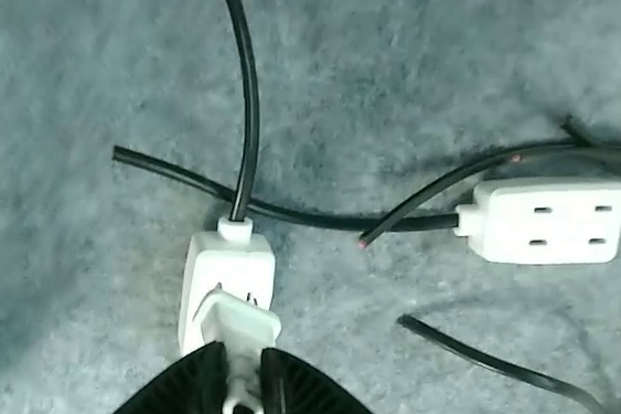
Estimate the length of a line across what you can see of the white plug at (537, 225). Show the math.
Physical span ≈ 3.2 cm
Edge pixels: (537, 178), (537, 264)
Span in pixels = 264 - 178 = 86 px
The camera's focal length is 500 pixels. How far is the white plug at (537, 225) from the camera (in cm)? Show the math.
Depth = focal length * physical span / span in pixels = 500 * 3.2 / 86 = 18.6 cm
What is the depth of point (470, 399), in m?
0.231
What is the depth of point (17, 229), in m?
0.179
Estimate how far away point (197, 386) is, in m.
0.108
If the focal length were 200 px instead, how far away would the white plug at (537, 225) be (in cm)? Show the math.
Depth = focal length * physical span / span in pixels = 200 * 3.2 / 86 = 7.4 cm
